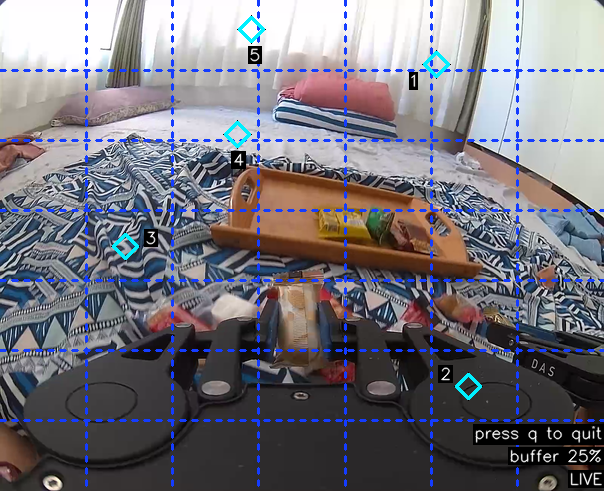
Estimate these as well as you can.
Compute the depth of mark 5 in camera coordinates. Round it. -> 1.35 metres
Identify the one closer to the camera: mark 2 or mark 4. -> mark 2
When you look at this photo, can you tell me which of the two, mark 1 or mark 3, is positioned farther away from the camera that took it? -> mark 1
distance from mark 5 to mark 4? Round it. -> 1.01 metres
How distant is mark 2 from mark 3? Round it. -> 0.33 metres
